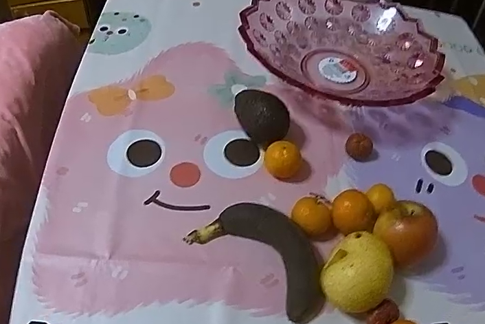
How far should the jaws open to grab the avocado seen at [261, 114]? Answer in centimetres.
I'd say 5.4 centimetres.
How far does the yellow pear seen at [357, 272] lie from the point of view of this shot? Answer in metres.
It's 0.341 metres away.
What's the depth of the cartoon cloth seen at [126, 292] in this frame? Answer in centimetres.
The camera is 38.9 centimetres from the cartoon cloth seen at [126, 292].
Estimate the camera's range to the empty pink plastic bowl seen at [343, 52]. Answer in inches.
The camera is 22.9 inches from the empty pink plastic bowl seen at [343, 52].
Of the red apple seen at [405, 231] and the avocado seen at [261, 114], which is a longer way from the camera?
The avocado is deeper.
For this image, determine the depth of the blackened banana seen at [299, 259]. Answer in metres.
Around 0.385 metres.
